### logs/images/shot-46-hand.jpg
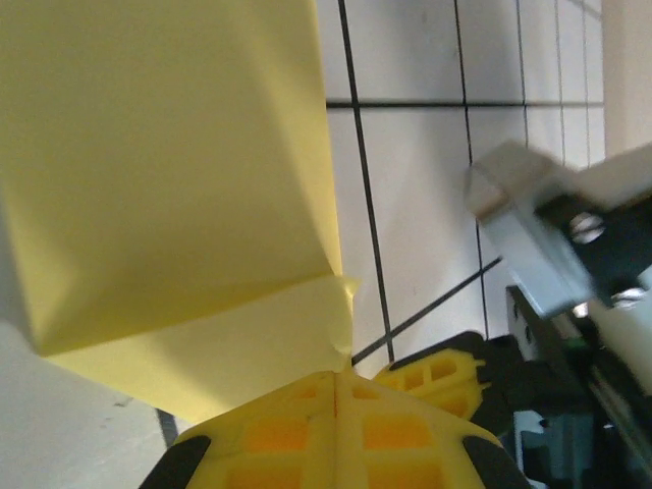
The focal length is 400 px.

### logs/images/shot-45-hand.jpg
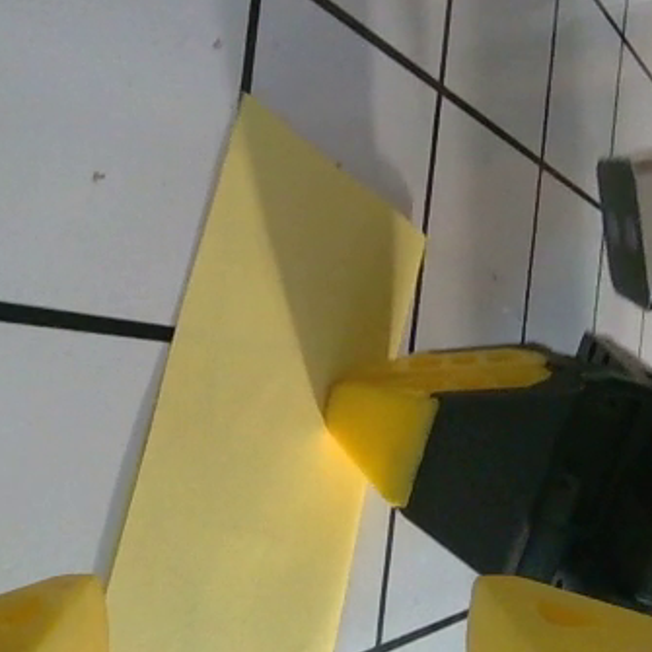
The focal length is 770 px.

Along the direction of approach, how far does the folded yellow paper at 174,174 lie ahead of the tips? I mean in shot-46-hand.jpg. approximately 3.7 cm
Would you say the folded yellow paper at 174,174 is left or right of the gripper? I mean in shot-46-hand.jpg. left
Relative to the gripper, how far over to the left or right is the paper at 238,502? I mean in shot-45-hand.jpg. 1.1 cm to the left
